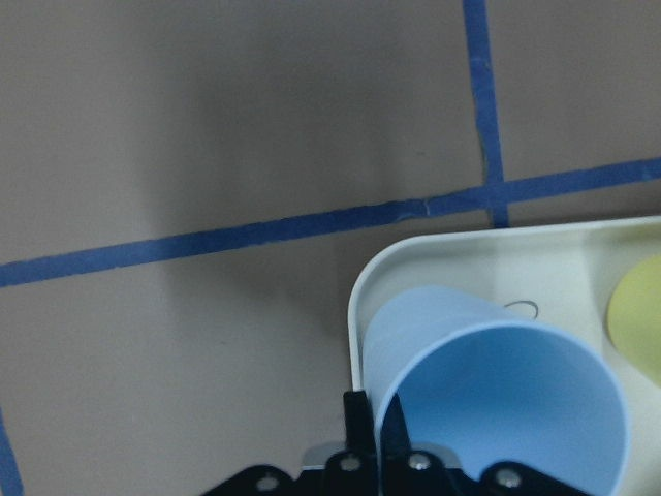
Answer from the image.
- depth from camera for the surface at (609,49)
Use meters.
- 0.211 meters
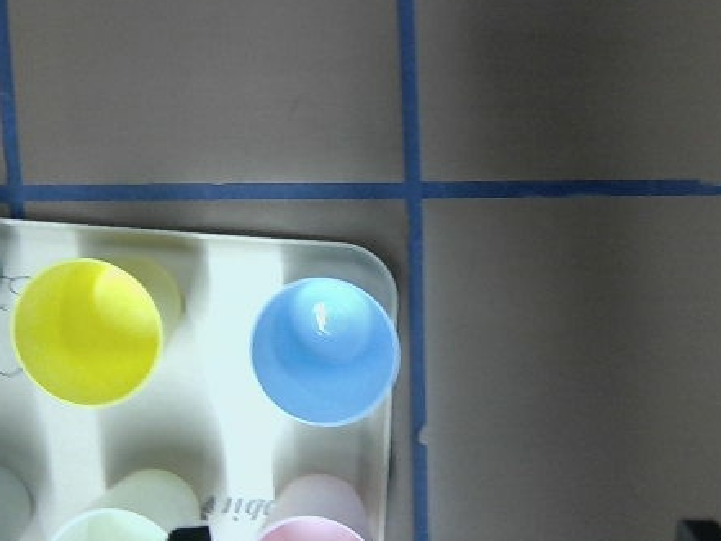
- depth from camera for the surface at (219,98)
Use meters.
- 0.454 meters
